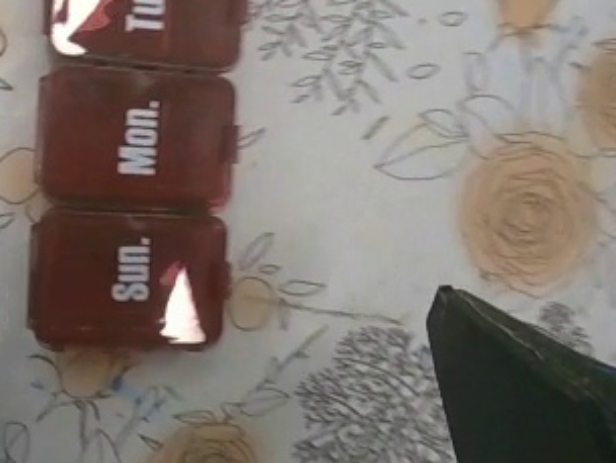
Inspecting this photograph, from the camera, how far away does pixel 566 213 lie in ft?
0.708

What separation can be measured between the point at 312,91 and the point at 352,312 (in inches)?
2.13

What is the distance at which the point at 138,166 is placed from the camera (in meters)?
0.153

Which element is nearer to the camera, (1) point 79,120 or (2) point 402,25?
(1) point 79,120

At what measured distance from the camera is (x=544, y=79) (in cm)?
21.0

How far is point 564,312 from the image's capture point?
21.8cm

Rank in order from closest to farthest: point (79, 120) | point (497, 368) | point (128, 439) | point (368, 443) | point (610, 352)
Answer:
1. point (497, 368)
2. point (79, 120)
3. point (128, 439)
4. point (368, 443)
5. point (610, 352)

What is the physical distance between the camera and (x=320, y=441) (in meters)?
0.197

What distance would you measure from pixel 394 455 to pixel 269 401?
37 mm

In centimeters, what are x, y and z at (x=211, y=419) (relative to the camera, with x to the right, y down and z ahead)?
(-2.3, 4.4, 18.7)

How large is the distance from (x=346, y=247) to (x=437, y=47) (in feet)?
0.178

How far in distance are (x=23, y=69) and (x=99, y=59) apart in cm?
2.7

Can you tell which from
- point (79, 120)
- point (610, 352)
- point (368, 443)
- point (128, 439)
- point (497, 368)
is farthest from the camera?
point (610, 352)

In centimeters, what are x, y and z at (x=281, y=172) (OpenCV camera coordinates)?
(-0.7, -1.4, 18.8)

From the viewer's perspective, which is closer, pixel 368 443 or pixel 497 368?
pixel 497 368

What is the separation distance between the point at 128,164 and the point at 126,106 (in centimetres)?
1.1

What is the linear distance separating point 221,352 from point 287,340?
0.017 metres

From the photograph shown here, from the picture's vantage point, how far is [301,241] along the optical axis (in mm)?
191

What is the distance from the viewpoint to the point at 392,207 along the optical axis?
19.9 centimetres

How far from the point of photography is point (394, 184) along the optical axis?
198 millimetres

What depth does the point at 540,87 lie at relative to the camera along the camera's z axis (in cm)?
21.0

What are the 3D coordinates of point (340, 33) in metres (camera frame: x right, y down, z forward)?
(0.007, -0.047, 0.190)

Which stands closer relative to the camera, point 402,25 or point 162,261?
point 162,261
